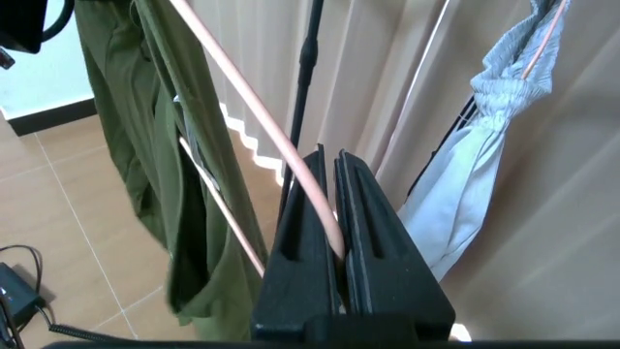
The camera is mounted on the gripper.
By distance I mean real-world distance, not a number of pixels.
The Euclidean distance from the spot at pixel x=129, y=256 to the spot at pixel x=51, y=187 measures 0.516 metres.
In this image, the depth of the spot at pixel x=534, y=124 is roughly 0.581 metres.
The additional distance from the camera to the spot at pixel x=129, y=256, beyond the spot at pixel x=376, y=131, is 0.244 metres.
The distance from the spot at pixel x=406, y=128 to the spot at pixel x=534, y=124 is 0.278 metres.
